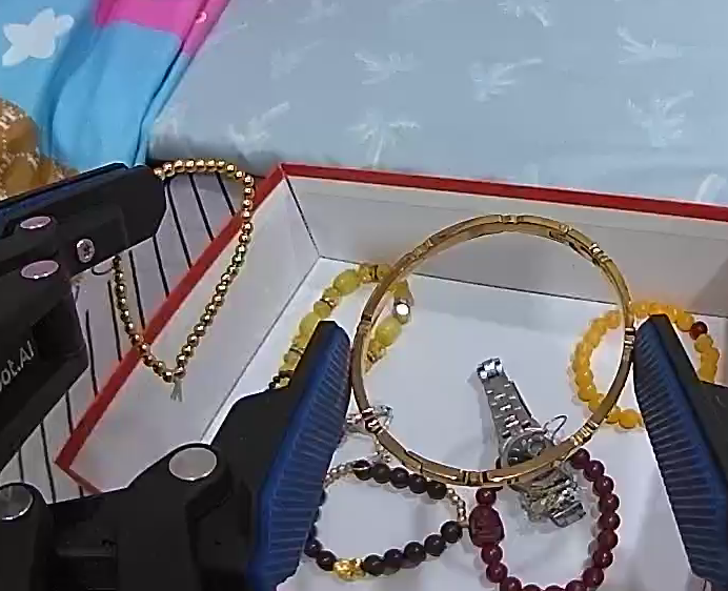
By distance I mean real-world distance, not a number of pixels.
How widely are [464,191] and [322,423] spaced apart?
0.621 feet

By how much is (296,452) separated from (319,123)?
1.039 feet

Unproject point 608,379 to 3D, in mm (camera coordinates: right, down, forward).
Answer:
(101, 38, 261)

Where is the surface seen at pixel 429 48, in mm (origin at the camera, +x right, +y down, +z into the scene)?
(41, -164, 414)

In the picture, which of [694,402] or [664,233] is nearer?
[694,402]

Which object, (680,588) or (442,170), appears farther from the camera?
(442,170)

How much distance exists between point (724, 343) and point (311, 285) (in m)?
0.208

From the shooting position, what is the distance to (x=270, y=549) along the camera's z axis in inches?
3.15

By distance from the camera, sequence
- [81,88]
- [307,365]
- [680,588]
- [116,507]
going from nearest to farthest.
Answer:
[116,507]
[307,365]
[680,588]
[81,88]

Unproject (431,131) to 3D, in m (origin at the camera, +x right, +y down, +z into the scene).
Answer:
(0.037, -0.090, 0.352)

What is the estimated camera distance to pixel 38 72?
43.9 centimetres

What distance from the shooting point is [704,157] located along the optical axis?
0.928 ft

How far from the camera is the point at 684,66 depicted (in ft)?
1.099

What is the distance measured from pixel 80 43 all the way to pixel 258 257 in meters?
0.301

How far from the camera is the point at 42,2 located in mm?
468

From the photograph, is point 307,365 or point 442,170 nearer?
point 307,365

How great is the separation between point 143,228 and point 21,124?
0.343 metres

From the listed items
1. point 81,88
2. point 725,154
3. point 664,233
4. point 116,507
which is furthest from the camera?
point 81,88

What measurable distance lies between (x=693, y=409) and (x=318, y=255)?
0.286 meters

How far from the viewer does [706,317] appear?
0.264m

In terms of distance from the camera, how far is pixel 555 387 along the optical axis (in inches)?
10.55

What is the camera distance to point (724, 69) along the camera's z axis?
0.325 metres

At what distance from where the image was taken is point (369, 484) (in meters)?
0.263
